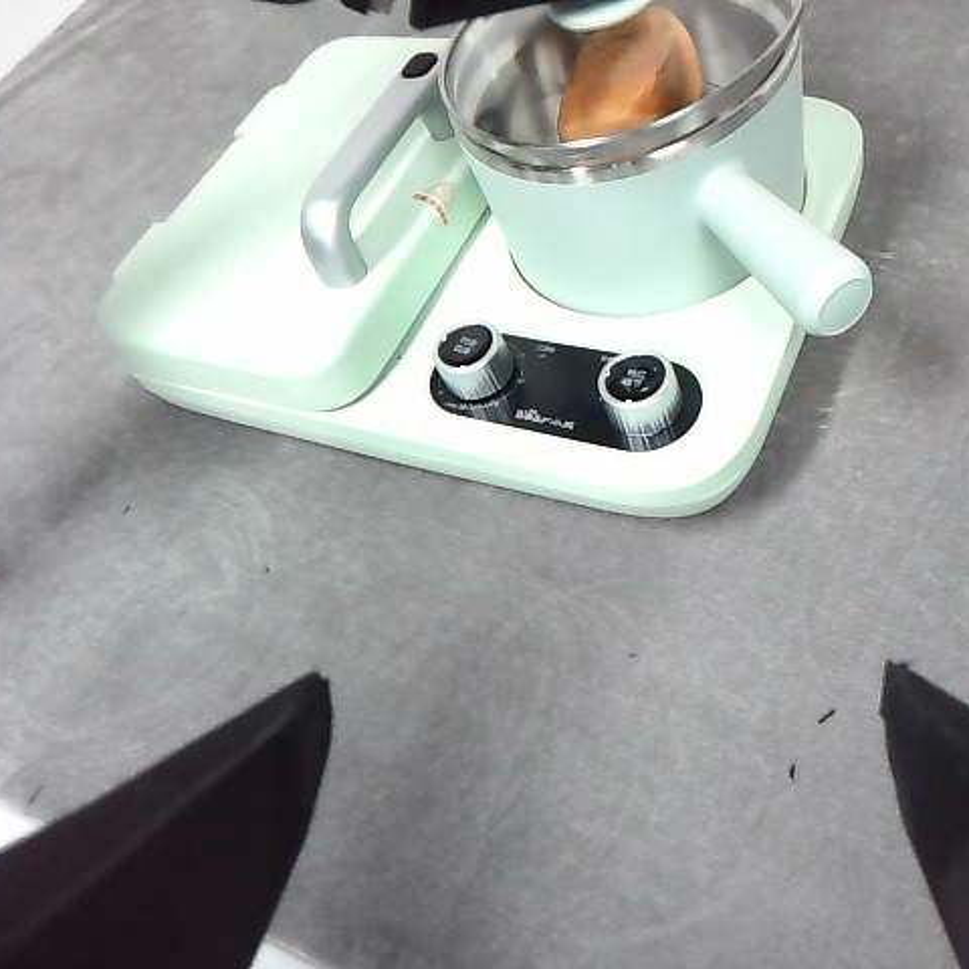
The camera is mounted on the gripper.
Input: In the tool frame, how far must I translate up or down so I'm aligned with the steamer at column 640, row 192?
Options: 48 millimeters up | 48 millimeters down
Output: 48 millimeters up
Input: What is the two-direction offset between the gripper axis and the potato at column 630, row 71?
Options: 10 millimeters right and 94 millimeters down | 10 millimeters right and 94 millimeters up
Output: 10 millimeters right and 94 millimeters up
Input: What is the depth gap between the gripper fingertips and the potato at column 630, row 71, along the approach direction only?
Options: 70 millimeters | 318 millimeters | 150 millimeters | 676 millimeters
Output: 318 millimeters
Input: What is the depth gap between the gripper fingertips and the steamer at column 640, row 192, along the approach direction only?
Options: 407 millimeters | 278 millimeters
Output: 278 millimeters
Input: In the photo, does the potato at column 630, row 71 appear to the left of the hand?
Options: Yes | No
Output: No
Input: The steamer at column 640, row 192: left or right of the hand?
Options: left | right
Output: right
